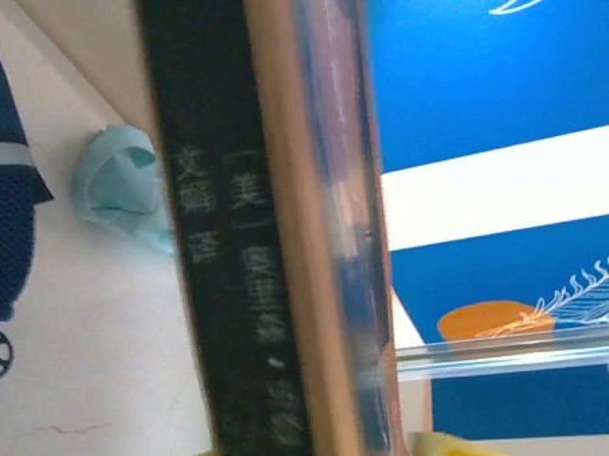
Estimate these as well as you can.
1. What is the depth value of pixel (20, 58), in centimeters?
Roughly 38.0 cm.
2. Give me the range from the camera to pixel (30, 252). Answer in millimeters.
Roughly 269 mm.
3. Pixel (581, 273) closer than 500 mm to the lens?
No.
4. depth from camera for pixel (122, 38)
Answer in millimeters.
Roughly 433 mm.
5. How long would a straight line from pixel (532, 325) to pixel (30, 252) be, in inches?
Roughly 25.9 in.
